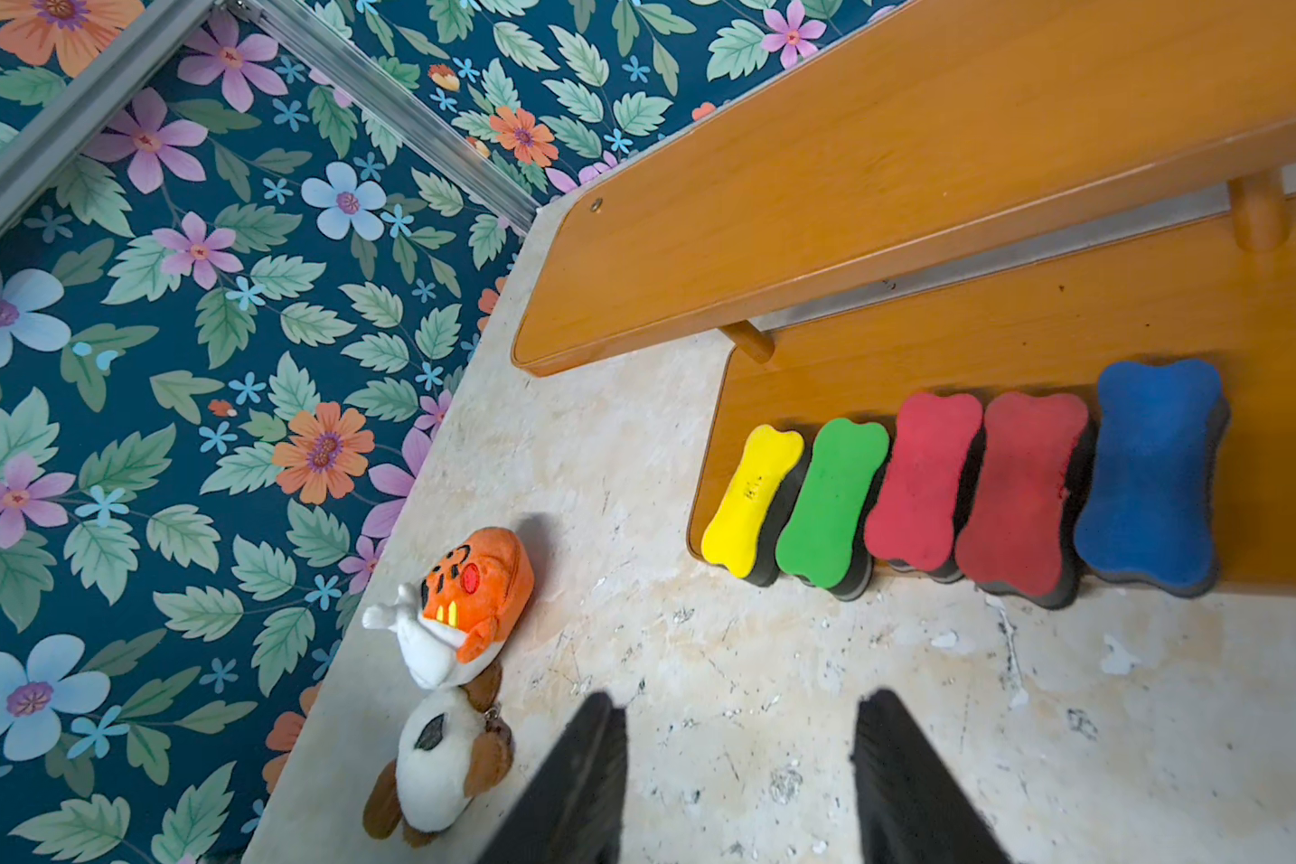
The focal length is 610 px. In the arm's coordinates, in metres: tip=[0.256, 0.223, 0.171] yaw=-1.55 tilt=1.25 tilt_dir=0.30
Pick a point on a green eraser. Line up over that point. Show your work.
Green eraser: pixel (816, 542)
Going straight down, the gripper lands at: (1052, 821)
Offset right in the image ≈ -0.057 m
Offset up in the image ≈ 0.094 m
Image right, in the arm's axes = (cos(yaw), sin(yaw)) = (cos(-1.55), sin(-1.55)) = (0.021, -1.000)
Image up, in the arm's axes = (-sin(yaw), cos(yaw)) = (1.000, 0.021)
Move = offset right * image right + offset up * image up = -0.057 * (0.021, -1.000) + 0.094 * (1.000, 0.021) = (0.093, 0.059) m
New position = tip + move = (0.256, 0.223) + (0.093, 0.059) = (0.349, 0.282) m
Length of the move = sqrt(0.093^2 + 0.059^2) = 0.110 m
Lined up to begin with (within 0.02 m)? 0.110 >= 0.02, so no
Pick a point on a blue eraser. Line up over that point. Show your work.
Blue eraser: pixel (1141, 535)
Going straight down, the gripper lands at: (1052, 821)
Offset right in the image ≈ 0.057 m
Offset up in the image ≈ 0.064 m
Image right, in the arm's axes = (cos(yaw), sin(yaw)) = (cos(-1.55), sin(-1.55)) = (0.021, -1.000)
Image up, in the arm's axes = (-sin(yaw), cos(yaw)) = (1.000, 0.021)
Move = offset right * image right + offset up * image up = 0.057 * (0.021, -1.000) + 0.064 * (1.000, 0.021) = (0.065, -0.056) m
New position = tip + move = (0.256, 0.223) + (0.065, -0.056) = (0.321, 0.167) m
Length of the move = sqrt(0.065^2 + (-0.056)^2) = 0.086 m
Lined up to begin with (within 0.02 m)? 0.086 >= 0.02, so no
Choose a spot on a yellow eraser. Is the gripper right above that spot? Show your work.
Yellow eraser: pixel (774, 448)
Going straight down, the gripper lands at: (1052, 821)
Offset right in the image ≈ -0.075 m
Offset up in the image ≈ 0.147 m
Image right, in the arm's axes = (cos(yaw), sin(yaw)) = (cos(-1.55), sin(-1.55)) = (0.021, -1.000)
Image up, in the arm's axes = (-sin(yaw), cos(yaw)) = (1.000, 0.021)
Move = offset right * image right + offset up * image up = -0.075 * (0.021, -1.000) + 0.147 * (1.000, 0.021) = (0.145, 0.078) m
New position = tip + move = (0.256, 0.223) + (0.145, 0.078) = (0.401, 0.301) m
Length of the move = sqrt(0.145^2 + 0.078^2) = 0.165 m
Lined up (within 0.02 m)? 0.165 >= 0.02, so no
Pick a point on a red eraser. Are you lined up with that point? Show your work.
Red eraser: pixel (906, 531)
Going straight down, the gripper lands at: (1052, 821)
Offset right in the image ≈ -0.016 m
Offset up in the image ≈ 0.086 m
Image right, in the arm's axes = (cos(yaw), sin(yaw)) = (cos(-1.55), sin(-1.55)) = (0.021, -1.000)
Image up, in the arm's axes = (-sin(yaw), cos(yaw)) = (1.000, 0.021)
Move = offset right * image right + offset up * image up = -0.016 * (0.021, -1.000) + 0.086 * (1.000, 0.021) = (0.086, 0.018) m
New position = tip + move = (0.256, 0.223) + (0.086, 0.018) = (0.342, 0.241) m
Length of the move = sqrt(0.086^2 + 0.018^2) = 0.088 m
Lined up (within 0.02 m)? 0.088 >= 0.02, so no
